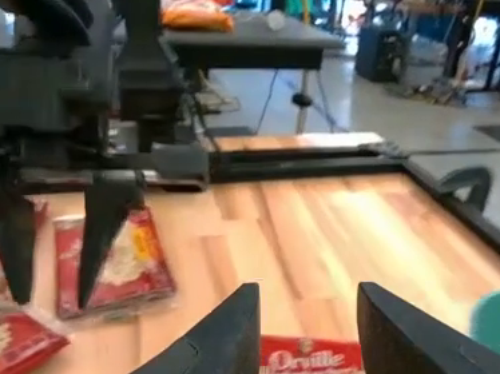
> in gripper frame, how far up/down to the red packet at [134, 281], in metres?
Down by 0.133 metres.
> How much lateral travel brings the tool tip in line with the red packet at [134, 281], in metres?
Left by 0.138 metres.
